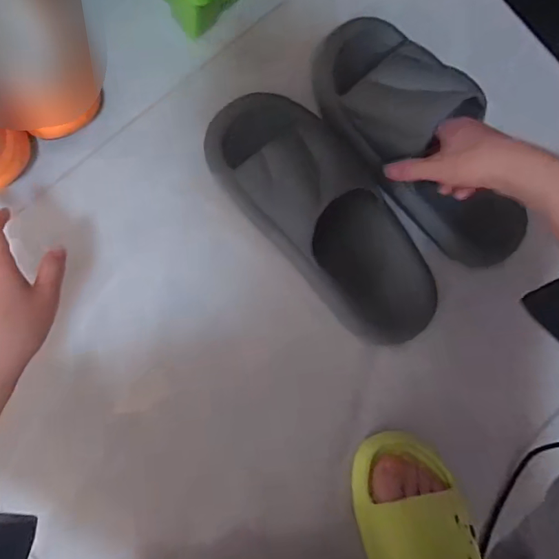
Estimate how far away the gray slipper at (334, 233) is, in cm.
46.6
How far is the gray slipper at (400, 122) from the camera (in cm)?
46.4
